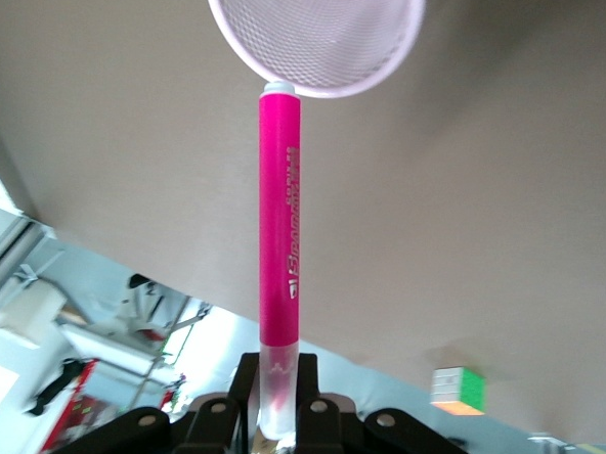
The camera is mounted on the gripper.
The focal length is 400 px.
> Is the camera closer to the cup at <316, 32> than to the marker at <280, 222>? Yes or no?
no
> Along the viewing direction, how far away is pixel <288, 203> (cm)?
13.8 cm.
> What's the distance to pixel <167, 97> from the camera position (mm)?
It's 340 mm away.
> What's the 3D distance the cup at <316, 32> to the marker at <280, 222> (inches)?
About 4.8 in apart.
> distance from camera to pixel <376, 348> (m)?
Somewhere near 0.707 m.
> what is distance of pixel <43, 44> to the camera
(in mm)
I'd say 330 mm.
